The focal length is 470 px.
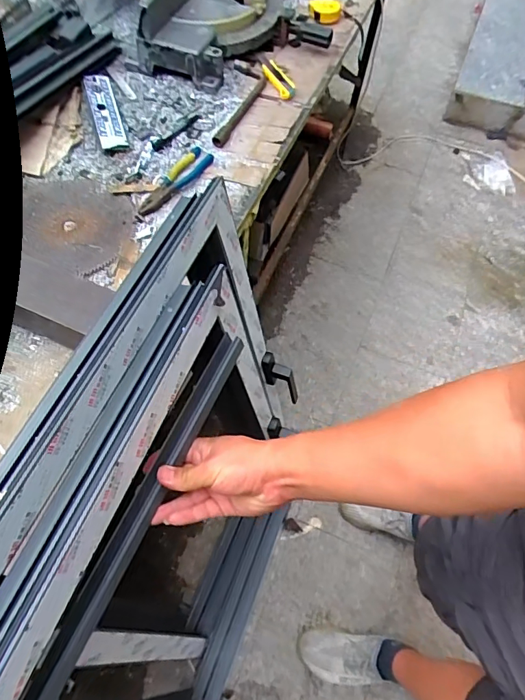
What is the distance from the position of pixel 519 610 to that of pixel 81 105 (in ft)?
3.868

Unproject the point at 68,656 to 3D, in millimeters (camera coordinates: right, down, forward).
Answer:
(-190, 300, 457)

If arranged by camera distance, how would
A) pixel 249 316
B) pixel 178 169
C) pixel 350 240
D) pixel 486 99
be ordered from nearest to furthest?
pixel 249 316, pixel 178 169, pixel 350 240, pixel 486 99

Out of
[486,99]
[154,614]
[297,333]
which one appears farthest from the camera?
[486,99]

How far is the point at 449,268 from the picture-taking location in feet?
5.613

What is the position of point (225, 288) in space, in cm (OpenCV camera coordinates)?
(-4.5, -7.5, 56.9)

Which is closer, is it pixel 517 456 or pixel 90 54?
pixel 517 456

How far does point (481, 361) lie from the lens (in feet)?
4.913

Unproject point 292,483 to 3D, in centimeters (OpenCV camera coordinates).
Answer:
(3.1, 13.5, 47.0)

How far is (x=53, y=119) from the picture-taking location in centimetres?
99.9

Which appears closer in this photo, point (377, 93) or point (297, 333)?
point (297, 333)

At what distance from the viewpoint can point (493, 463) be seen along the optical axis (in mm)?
341

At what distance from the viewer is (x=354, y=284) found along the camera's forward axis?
1681 millimetres

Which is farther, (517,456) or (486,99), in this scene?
(486,99)

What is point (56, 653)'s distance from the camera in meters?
0.437

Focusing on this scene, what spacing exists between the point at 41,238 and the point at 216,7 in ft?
2.383

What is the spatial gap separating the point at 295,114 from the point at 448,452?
2.882 feet

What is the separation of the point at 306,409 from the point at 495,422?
1.096 m

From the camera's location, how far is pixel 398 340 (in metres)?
1.565

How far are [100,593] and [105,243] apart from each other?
1.912 ft

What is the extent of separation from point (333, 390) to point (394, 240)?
2.322ft

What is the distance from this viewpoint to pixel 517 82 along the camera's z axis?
215.7 centimetres

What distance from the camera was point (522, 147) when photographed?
2.073 metres
